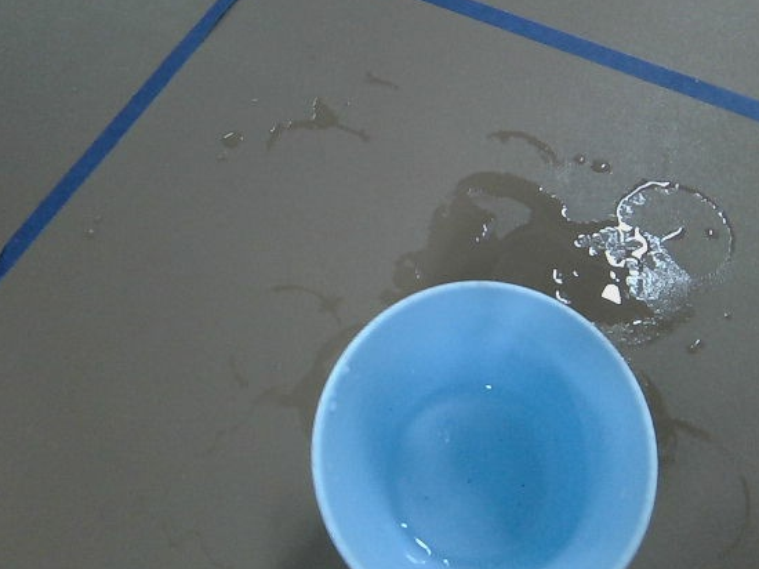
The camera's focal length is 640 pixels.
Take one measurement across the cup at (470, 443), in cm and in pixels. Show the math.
True size: about 7.7 cm
Edge pixels: (313, 443), (654, 443)
Size in pixels = 654 - 313 = 341 px
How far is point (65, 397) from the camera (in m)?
0.238
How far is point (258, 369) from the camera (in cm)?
23.8
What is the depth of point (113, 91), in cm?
29.4
